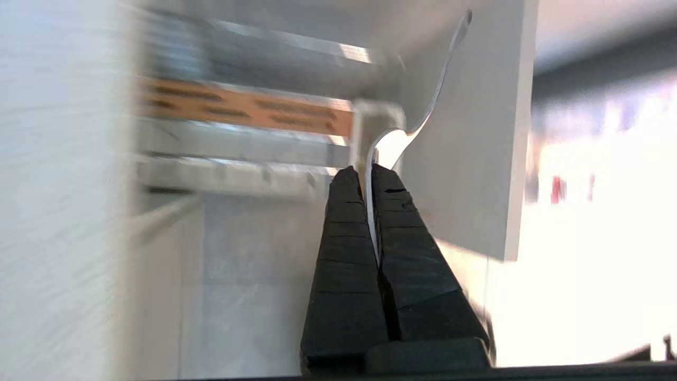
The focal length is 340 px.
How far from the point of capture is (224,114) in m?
0.418

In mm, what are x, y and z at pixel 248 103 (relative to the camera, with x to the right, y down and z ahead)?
(-110, -114, 421)

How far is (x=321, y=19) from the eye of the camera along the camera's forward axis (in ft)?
1.958

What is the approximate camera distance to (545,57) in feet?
2.459

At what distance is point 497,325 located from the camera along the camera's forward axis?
4.244 ft

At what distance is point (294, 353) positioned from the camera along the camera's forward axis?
1097 millimetres

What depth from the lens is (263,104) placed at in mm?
425

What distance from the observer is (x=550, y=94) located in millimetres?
803

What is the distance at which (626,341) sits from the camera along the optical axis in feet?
4.783

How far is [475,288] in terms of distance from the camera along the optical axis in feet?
4.083
